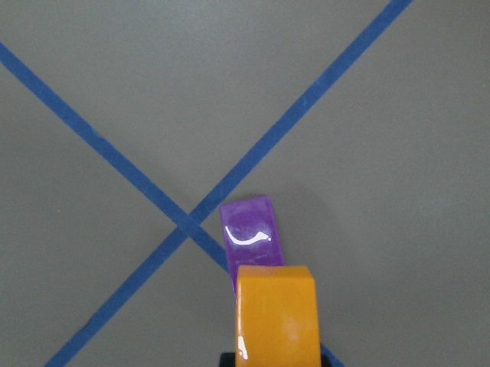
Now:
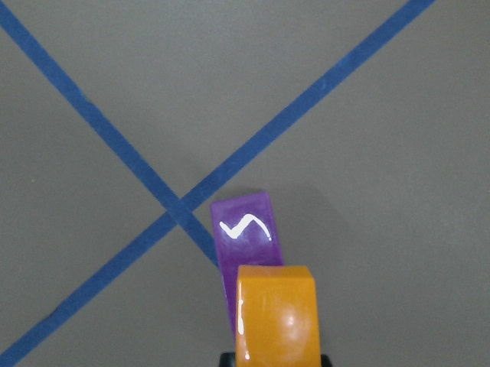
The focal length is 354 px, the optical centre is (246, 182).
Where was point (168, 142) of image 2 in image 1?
[173, 166]
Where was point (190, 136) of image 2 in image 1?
[191, 158]
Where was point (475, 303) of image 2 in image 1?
[459, 283]
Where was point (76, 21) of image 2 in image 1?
[83, 68]
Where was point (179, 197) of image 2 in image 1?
[187, 213]
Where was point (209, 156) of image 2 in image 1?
[210, 174]
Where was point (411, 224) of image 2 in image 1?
[394, 217]
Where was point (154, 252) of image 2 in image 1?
[170, 263]
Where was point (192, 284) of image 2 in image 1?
[206, 288]
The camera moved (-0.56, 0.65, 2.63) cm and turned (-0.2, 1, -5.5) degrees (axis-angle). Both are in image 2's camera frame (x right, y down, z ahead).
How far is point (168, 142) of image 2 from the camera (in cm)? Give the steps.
In image 1: (173, 166)
Lens distortion: small
Without the rotation = (173, 166) rotated by (0.2, -1, 5.5) degrees = (168, 157)
Parallax in y = 157 - 142 = 15 px
Pixels from centre = 157 - 182 = -25 px
Depth = (focal length * move down - pixels from centre * move ahead) / parallax = (354 * 0.65 - (-25) * 2.63) / 15 = (230.1 - (-65.75)) / 15 = 295.85 / 15 = 19.7 cm
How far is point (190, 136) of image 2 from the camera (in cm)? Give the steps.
In image 1: (191, 158)
Lens distortion: small
Without the rotation = (191, 158) rotated by (0.2, -1, 5.5) degrees = (187, 151)
Parallax in y = 151 - 136 = 15 px
Pixels from centre = 151 - 182 = -31 px
Depth = (focal length * move down - pixels from centre * move ahead) / parallax = (354 * 0.65 - (-31) * 2.63) / 15 = (230.1 - (-81.53)) / 15 = 311.63 / 15 = 20.8 cm
